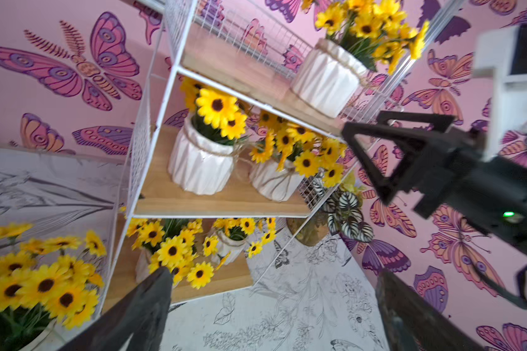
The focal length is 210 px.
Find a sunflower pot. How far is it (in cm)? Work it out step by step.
Pixel: (326, 81)
Endpoints: (304, 61), (352, 94)
Size in the image = √((352 - 304)² + (94 - 61)²) = 58 px
True size ≈ 8.3 cm
Distance = focal length × true size / size in the image = 210 × 8.3 / 58 = 30.1 cm
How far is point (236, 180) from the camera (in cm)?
35.3
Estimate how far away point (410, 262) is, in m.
0.694
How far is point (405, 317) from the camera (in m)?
0.078
